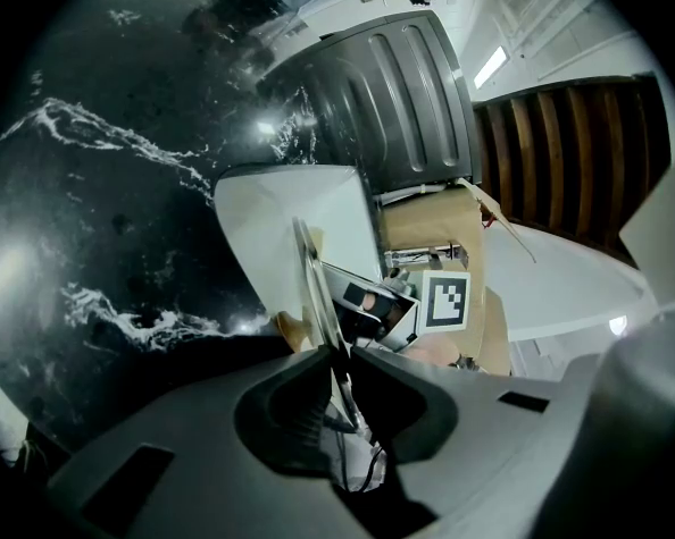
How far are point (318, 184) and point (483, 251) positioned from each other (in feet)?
1.336

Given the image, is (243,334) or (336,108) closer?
(243,334)

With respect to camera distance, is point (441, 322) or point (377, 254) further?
point (377, 254)

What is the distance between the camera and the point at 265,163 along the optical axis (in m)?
0.079

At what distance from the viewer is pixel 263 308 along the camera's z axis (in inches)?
2.91

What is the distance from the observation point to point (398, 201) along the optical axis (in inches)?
20.93

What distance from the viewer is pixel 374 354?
87mm

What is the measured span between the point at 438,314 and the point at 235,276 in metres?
0.179

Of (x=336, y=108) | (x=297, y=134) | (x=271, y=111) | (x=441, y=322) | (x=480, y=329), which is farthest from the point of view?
(x=480, y=329)

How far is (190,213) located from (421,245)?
46.2cm

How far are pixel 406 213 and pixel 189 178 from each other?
0.499 metres

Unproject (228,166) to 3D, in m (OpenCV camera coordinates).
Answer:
(-0.047, -0.044, 0.060)

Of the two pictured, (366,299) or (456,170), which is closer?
(366,299)

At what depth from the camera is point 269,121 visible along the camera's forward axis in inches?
3.14

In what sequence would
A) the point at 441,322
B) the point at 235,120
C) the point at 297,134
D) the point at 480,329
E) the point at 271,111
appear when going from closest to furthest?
the point at 235,120 < the point at 271,111 < the point at 297,134 < the point at 441,322 < the point at 480,329

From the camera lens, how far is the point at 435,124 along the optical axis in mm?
336

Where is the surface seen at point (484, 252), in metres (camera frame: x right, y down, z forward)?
(0.361, -0.040, 0.345)

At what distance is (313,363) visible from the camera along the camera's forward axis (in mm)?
81

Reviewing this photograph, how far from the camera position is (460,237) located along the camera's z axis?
36.5cm

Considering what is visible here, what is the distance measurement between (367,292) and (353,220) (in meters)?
0.221

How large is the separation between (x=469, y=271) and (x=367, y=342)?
374 mm

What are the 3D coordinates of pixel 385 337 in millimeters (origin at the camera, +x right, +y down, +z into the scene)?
(48, 67, 160)

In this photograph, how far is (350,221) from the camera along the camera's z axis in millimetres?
360
